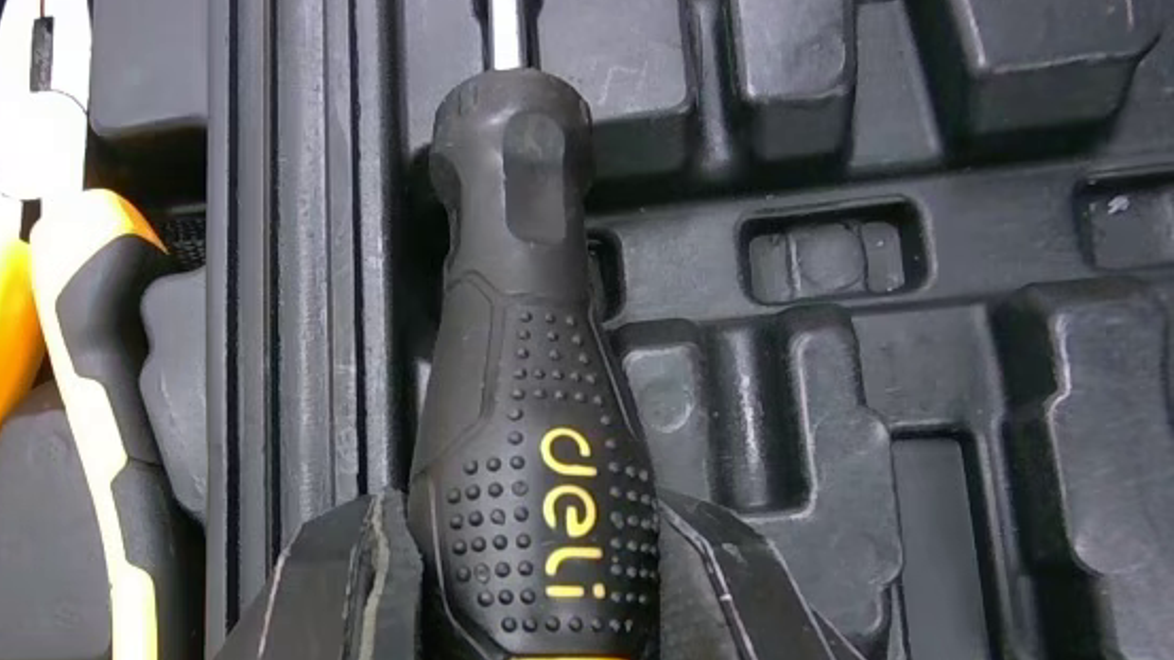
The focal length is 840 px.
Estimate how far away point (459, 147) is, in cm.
10.4
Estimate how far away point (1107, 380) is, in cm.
10.0
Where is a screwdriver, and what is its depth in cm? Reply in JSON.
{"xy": [533, 523], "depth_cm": 8.1}
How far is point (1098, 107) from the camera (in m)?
0.109
